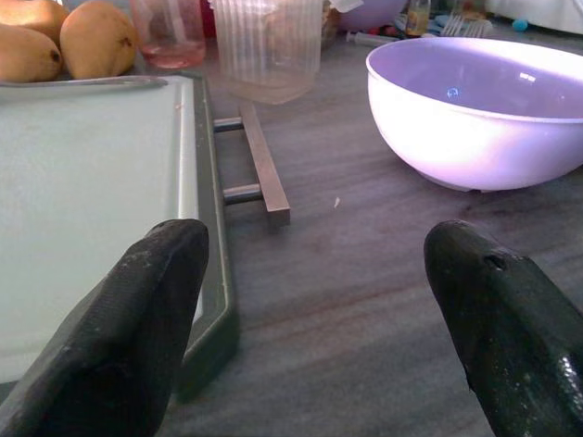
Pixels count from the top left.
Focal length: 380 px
How far does the camera sit from the surface at [222, 251]?
1: 0.092 m
2: 0.145 m
2
The surface at [351, 122] is how far from the camera?
1: 0.278 m
2: 0.062 m
3: 0.132 m
1
At what distance from the camera does the surface at [330, 19] appear?
1: 0.396 m
2: 1.513 m
3: 0.774 m
1
From where this photo was taken, how far away is the surface at [526, 392]?
1: 0.113 m
2: 0.060 m
2
For my depth test, please say which of the surface at [419, 216] and the surface at [505, 317] is the farther object.
1: the surface at [505, 317]
2: the surface at [419, 216]
2
How far is the surface at [222, 251] to the surface at [551, 238]?
1: 0.154 m
2: 0.086 m
1
Depth to the surface at [551, 238], please.
1: 0.177 m
2: 0.307 m
1
How much is the distance from the surface at [419, 216] to the surface at [526, 392]?
1: 0.136 m
2: 0.278 m
1
